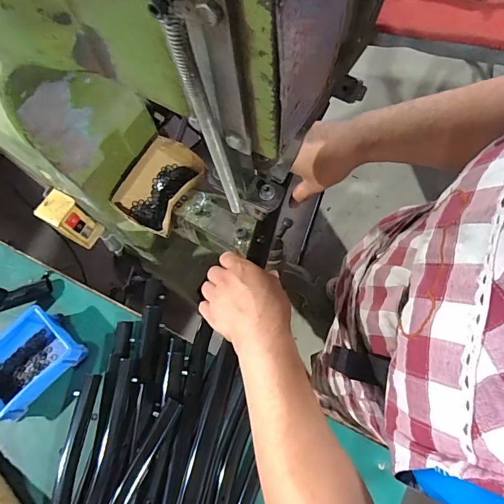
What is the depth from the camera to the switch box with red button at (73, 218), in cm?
63.9
